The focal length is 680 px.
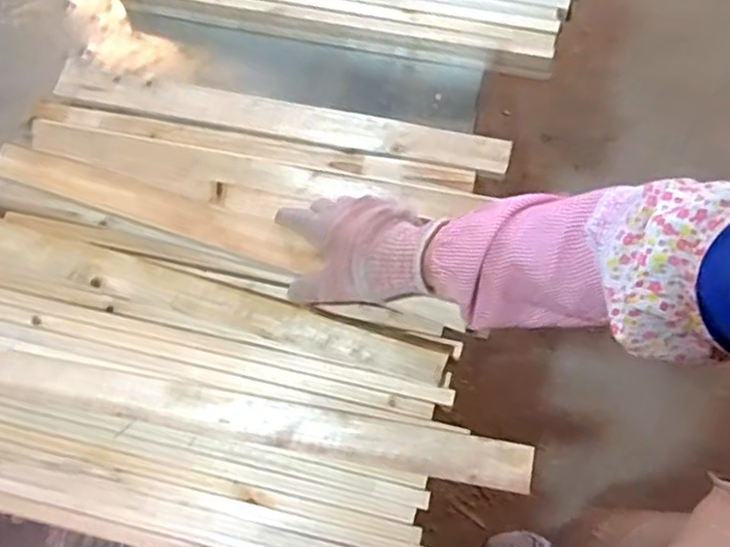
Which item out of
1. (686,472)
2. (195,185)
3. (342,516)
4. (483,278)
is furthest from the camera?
(686,472)

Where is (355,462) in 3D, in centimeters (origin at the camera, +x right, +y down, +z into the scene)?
(-0.8, 16.5, 59.0)

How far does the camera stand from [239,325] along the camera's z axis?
0.630 metres

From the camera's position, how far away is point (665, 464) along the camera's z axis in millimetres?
1227

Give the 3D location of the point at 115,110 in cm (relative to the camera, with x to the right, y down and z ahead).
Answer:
(-26.8, -17.4, 74.6)

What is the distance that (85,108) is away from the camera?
29.45 inches

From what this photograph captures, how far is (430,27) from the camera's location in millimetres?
731

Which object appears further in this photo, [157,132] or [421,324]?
[157,132]

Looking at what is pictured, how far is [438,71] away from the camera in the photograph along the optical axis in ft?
2.507

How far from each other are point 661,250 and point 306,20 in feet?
1.632

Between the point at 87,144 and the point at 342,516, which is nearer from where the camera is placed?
the point at 342,516

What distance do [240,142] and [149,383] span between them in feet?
0.882

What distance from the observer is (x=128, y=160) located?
71.5 cm

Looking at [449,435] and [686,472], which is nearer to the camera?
[449,435]

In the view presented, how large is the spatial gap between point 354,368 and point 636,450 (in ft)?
2.762

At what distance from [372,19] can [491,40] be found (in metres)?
0.128

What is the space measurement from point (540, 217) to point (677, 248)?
0.396ft

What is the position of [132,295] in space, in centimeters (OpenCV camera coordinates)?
(-21.7, 2.1, 64.2)

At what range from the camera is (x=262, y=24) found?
2.524 feet

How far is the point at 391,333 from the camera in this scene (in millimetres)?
627

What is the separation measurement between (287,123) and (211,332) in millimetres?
242

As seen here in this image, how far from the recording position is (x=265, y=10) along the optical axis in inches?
29.79

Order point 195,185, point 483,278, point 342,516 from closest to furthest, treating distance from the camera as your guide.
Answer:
point 483,278, point 342,516, point 195,185
